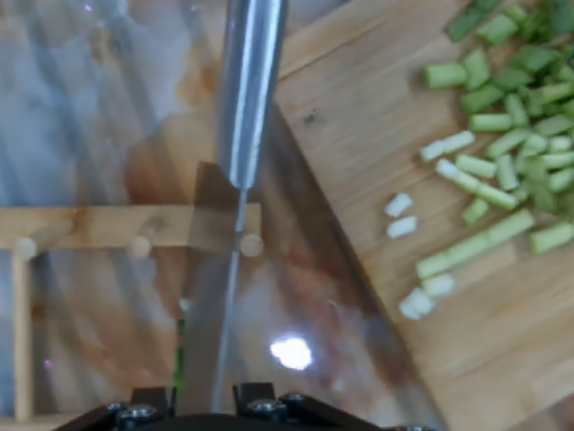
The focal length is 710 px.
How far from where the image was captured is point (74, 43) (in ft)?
1.209

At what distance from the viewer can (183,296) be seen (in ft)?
1.239

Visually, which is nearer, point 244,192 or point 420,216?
point 244,192

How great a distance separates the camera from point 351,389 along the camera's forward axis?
1.313ft

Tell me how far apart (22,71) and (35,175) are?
0.056 metres

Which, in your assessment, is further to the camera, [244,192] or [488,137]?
[488,137]

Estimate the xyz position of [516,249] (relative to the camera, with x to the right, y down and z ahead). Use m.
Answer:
(0.119, 0.018, 0.387)

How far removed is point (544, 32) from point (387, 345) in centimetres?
18.1

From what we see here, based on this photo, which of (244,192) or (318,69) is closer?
(244,192)

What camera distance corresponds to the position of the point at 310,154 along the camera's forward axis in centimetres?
37.1

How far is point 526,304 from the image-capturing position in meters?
0.391

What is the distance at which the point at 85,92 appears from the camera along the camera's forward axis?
1.216 ft

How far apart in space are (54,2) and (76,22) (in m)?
0.016

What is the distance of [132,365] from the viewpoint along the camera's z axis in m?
0.383

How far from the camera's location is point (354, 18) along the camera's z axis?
37.0 centimetres

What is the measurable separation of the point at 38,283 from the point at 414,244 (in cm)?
20.1

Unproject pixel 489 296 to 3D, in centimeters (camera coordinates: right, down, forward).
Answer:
(10.6, 4.2, 38.8)

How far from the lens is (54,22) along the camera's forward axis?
1.202 feet

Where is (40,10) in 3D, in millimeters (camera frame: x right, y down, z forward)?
(-130, -109, 365)

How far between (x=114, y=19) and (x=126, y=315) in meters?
0.159

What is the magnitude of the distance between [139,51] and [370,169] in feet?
0.451
